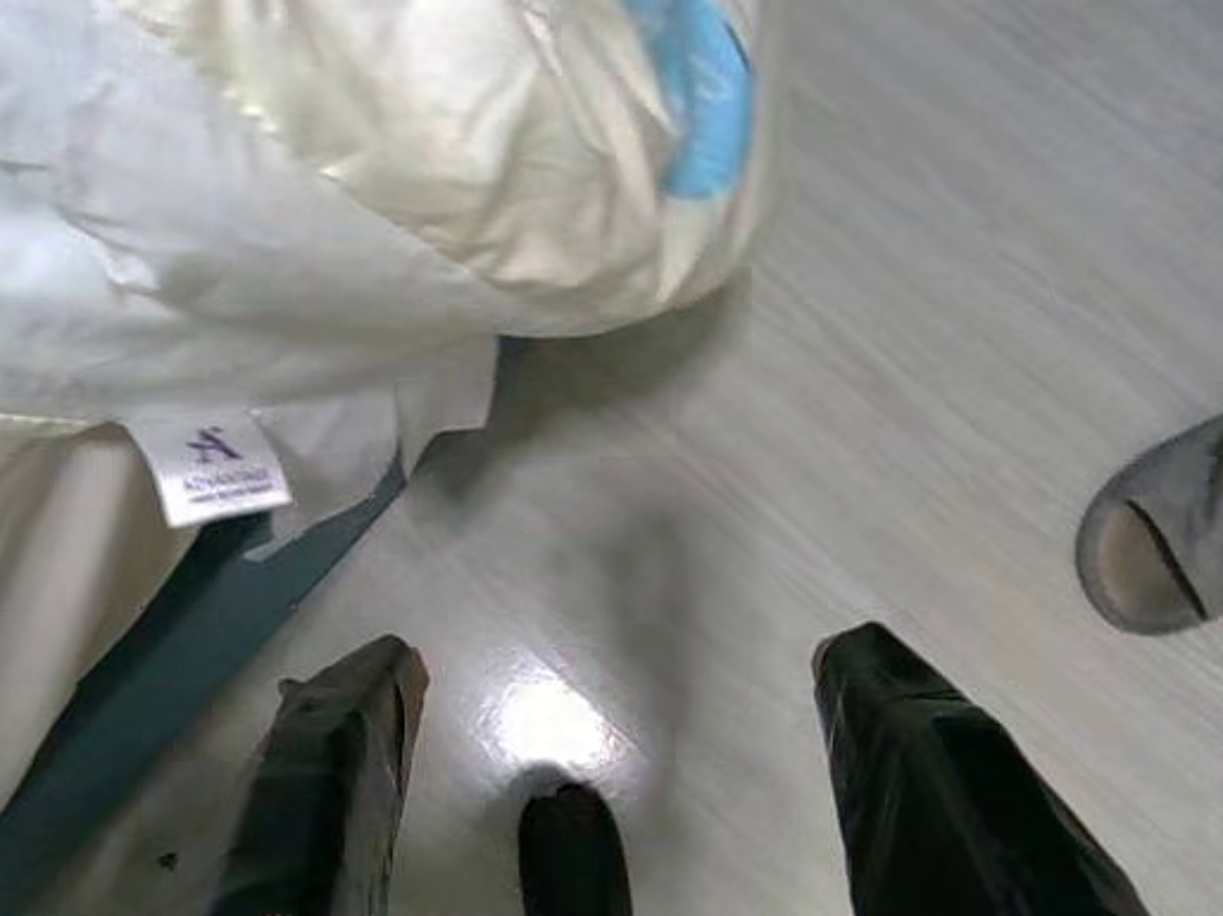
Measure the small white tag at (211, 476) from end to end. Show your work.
Physical size ~ 2.8 cm
Opposite edges: (200, 418), (220, 518)
Size in pixels = sqrt((220 - 200)**2 + (518 - 418)**2) = 102 px
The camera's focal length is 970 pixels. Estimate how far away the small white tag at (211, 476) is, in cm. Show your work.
Depth = focal length * physical size / size in pixels = 970 * 2.8 / 102 = 26.6 cm
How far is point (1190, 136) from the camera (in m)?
0.650
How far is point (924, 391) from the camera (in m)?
0.642
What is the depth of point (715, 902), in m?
0.621
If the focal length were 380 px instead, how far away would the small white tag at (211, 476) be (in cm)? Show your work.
Depth = focal length * physical size / size in pixels = 380 * 2.8 / 102 = 10.4 cm
